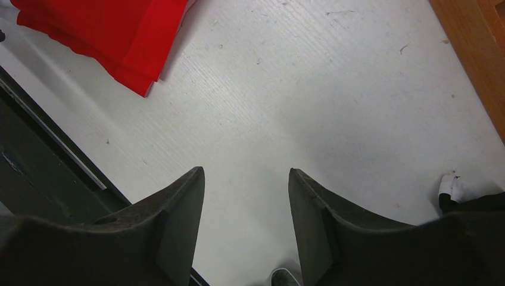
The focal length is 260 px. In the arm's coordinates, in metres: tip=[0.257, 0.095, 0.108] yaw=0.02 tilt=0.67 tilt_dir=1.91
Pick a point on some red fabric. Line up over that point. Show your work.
Red fabric: pixel (116, 31)
Where the gripper would land: (272, 137)
Error right in the image ≈ -0.151 m
Error up in the image ≈ 0.098 m
Image right, in the arm's axes = (cos(yaw), sin(yaw)) = (cos(0.02), sin(0.02)) = (1.000, 0.020)
Image up, in the arm's axes = (-sin(yaw), cos(yaw)) = (-0.020, 1.000)
Move = error right × image right + error up × image up = -0.151 × (1.000, 0.020) + 0.098 × (-0.020, 1.000) = (-0.153, 0.095) m
New position = tip + move = (0.257, 0.095) + (-0.153, 0.095) = (0.104, 0.190) m
Distance to move = √((-0.153)² + 0.095²) = 0.180 m
Lined up to begin with (within 0.02 m)? 0.180 ≥ 0.02, so no
